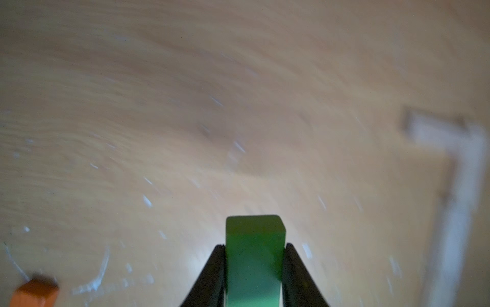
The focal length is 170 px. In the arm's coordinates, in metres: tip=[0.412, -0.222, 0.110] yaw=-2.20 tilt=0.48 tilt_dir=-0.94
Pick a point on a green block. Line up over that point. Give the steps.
Green block: at (256, 233)
Spot straight below the gripper: (250, 252)
Gap right in the image ≈ 0.000 m
Gap up in the image ≈ 0.017 m
Image right, in the arm's axes = (cos(yaw), sin(yaw)) = (cos(-2.20), sin(-2.20)) = (-0.589, -0.808)
Image up, in the arm's axes = (-sin(yaw), cos(yaw)) = (0.808, -0.589)
Move = gap right × image right + gap up × image up = 0.000 × (-0.589, -0.808) + 0.017 × (0.808, -0.589) = (0.014, -0.010) m
Target = tip + move = (0.412, -0.222) + (0.014, -0.010) = (0.426, -0.232) m
Distance to move = √(0.014² + (-0.010)²) = 0.017 m
Lined up before the move (within 0.02 m)? 0.017 < 0.02, so yes
